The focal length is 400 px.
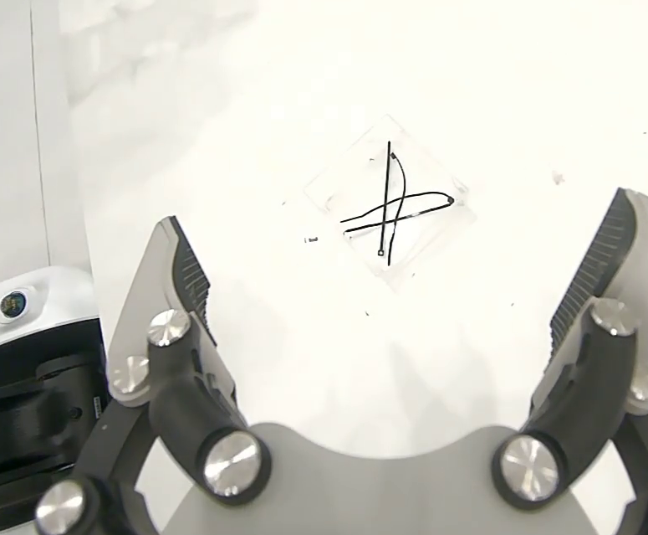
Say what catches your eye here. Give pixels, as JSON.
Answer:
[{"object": "clear sheet", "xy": [435, 232]}]

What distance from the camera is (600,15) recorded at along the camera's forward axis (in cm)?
28.3

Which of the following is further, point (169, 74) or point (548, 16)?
point (169, 74)

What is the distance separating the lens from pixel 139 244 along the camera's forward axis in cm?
39.4

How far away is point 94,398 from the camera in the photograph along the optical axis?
88.5 centimetres

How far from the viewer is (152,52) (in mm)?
426

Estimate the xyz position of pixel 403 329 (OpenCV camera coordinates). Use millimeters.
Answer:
(64, 46, 310)

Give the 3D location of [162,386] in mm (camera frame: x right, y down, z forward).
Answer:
(-30, 22, 82)

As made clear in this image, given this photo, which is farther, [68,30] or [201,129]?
[68,30]

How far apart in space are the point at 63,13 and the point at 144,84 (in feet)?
0.654

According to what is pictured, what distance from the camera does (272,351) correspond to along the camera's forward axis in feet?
1.118

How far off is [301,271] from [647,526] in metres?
0.286

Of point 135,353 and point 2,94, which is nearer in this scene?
point 135,353

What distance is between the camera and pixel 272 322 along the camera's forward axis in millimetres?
344

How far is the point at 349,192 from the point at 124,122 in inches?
10.48

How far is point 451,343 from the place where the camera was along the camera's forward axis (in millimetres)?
298

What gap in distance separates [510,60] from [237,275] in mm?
304

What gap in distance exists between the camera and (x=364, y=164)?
336 mm
